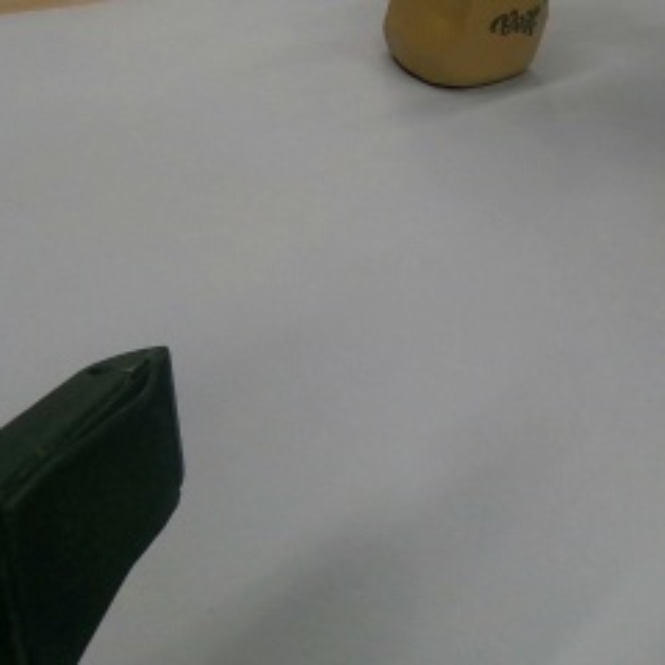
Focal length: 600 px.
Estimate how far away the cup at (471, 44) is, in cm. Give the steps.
Physical size ~ 7.8 cm
Edge pixels: (389, 44), (538, 44)
Size in pixels = 538 - 389 = 149 px
Depth = focal length * physical size / size in pixels = 600 * 7.8 / 149 = 31.4 cm
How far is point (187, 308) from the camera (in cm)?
18.6
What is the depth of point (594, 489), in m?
0.16
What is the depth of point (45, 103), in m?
0.26
